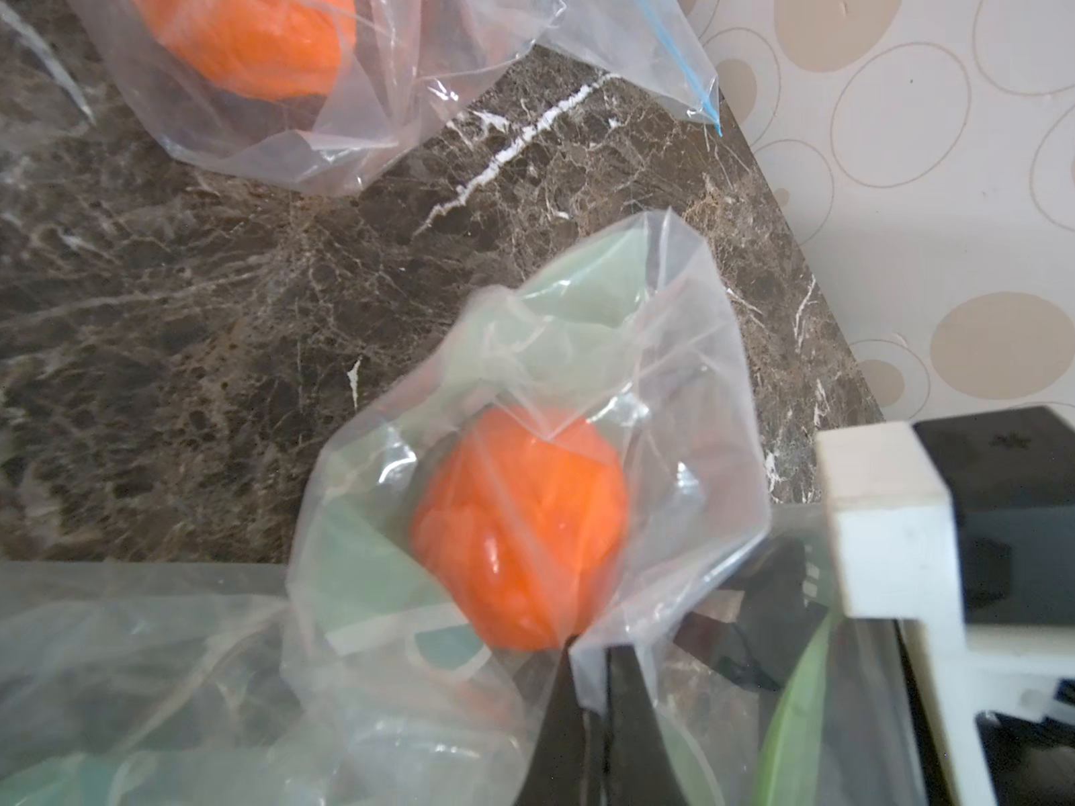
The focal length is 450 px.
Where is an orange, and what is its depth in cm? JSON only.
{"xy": [267, 48], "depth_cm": 12.8}
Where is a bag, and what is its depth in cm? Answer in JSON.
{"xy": [334, 62], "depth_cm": 13.6}
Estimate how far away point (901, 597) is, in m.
0.087
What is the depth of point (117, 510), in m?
0.124
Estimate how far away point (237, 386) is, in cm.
14.6
